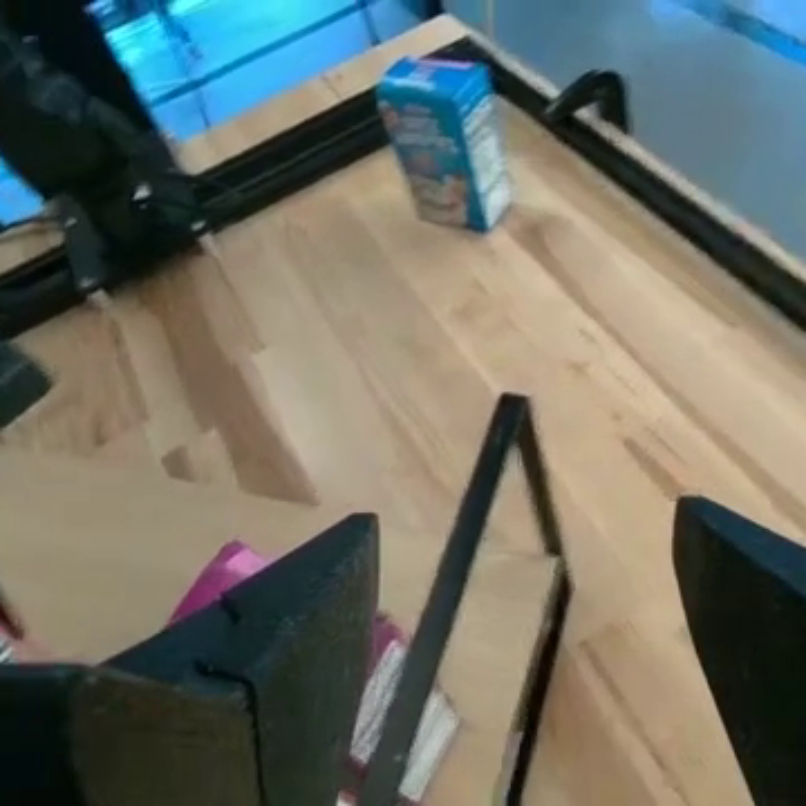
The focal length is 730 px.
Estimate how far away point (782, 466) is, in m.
0.415
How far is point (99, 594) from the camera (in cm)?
41.0
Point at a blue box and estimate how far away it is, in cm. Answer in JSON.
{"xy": [435, 92], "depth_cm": 50.1}
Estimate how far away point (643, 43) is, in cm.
238.7
